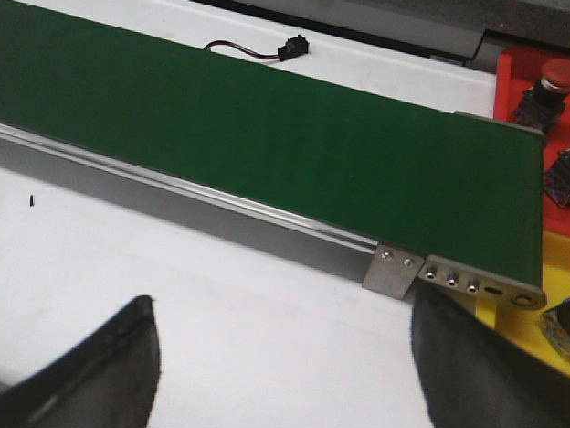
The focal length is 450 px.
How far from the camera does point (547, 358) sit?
1.139ft

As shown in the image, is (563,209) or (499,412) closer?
(499,412)

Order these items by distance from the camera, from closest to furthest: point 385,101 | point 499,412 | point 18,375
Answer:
point 499,412 < point 18,375 < point 385,101

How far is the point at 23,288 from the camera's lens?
0.357 m

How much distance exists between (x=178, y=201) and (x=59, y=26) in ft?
0.698

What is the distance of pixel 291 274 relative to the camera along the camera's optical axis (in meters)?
0.376

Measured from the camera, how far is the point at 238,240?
0.392 meters

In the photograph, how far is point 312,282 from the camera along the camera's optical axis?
1.225 feet

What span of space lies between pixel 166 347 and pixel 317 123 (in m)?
0.214

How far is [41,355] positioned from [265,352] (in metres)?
0.161

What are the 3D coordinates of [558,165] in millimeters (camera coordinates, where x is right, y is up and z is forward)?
(247, 44, 412)

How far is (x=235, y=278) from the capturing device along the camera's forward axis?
37.2 cm

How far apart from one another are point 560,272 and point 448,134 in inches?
5.93

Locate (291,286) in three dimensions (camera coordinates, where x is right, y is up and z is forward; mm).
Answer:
(6, -59, 370)

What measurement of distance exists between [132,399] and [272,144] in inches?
11.15

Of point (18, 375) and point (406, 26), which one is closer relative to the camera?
point (18, 375)

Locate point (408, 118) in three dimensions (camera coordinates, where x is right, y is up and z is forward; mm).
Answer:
(106, 82, 386)

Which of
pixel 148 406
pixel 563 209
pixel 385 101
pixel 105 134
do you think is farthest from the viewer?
pixel 563 209

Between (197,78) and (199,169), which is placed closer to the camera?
(199,169)

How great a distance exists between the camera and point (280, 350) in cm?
34.0

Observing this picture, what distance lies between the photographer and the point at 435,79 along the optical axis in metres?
0.524

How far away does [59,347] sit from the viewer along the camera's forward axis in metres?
0.333

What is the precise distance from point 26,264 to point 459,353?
37.1 centimetres
